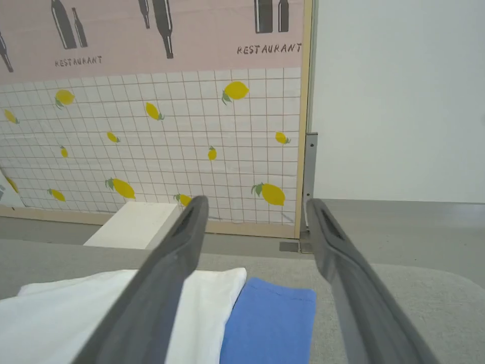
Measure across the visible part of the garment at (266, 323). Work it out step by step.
Actual span: about 10.5 cm
Opposite edges: (228, 319), (312, 330)
Span in the image = sqrt((312 - 228)^2 + (330 - 319)^2) = 85 px
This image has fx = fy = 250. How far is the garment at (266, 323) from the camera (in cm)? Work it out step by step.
Distance = focal length * actual span / span in the image = 250 * 10.5 / 85 = 30.9 cm
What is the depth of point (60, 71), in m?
0.780
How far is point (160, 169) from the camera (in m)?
0.905
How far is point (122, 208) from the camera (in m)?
0.975
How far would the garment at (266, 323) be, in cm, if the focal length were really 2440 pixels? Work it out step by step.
Distance = focal length * actual span / span in the image = 2440 * 10.5 / 85 = 301.4 cm
